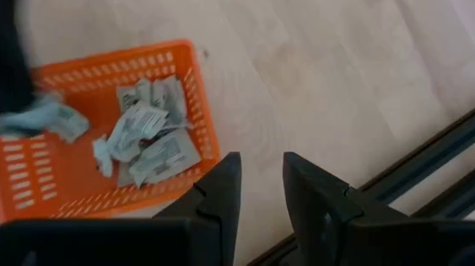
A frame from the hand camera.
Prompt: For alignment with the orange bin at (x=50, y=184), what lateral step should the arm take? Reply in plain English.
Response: About 16.5 cm to the left.

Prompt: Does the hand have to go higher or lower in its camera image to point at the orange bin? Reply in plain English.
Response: Direction: down.

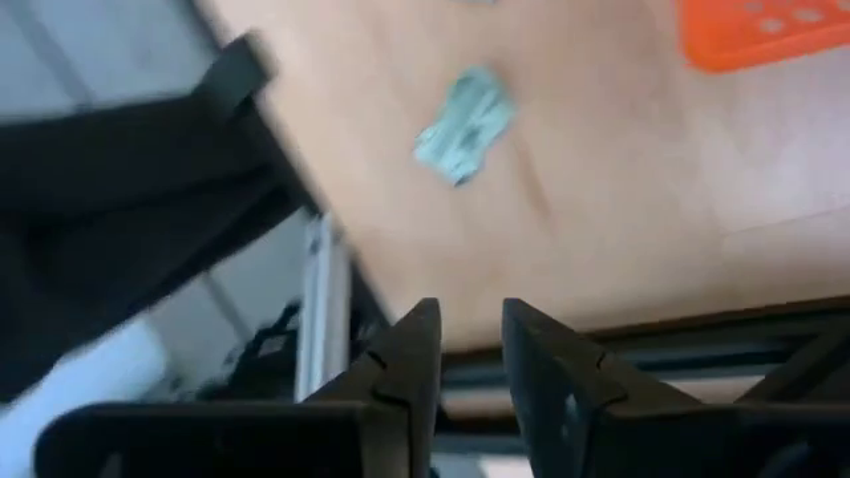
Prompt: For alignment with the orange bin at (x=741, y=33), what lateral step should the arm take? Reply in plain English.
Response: About 7.0 cm to the right.

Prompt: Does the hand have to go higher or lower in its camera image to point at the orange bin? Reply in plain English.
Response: Direction: up.

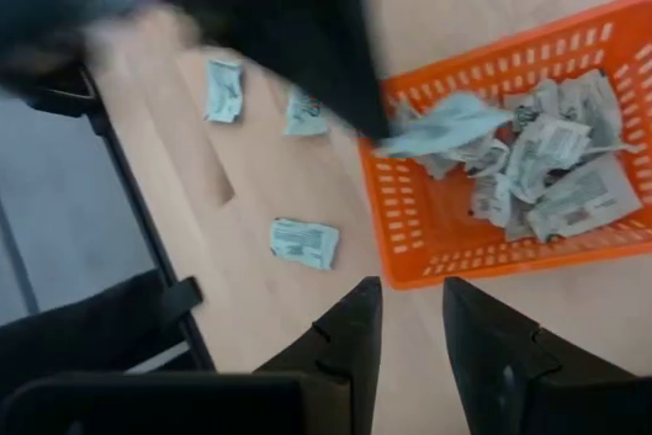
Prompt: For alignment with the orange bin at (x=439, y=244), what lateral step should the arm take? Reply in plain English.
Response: About 3.3 cm to the right.

